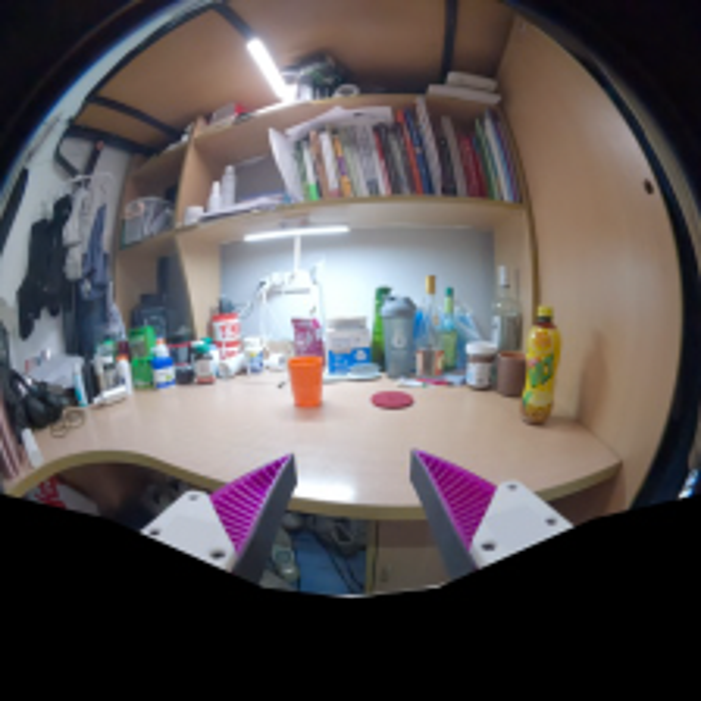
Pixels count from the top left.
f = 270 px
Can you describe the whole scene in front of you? You are facing a wooden desk with an orange cup and a flat red disc near the middle, and a yellow bottle toward the right. Bottles, jars and other containers line the back of the desk, with a shelf of books above them. Dark clothes hang on the left, and your two gripper fingers with purple ribbed insides reach in from below.
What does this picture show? It shows a wooden desk with an orange cup, a red disc and many bottles and containers on it, seen between two gripper fingers.
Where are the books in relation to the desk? The books are on a shelf above the desk.
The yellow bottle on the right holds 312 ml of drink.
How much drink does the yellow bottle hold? 312 ml
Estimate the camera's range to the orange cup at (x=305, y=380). 54.1 cm
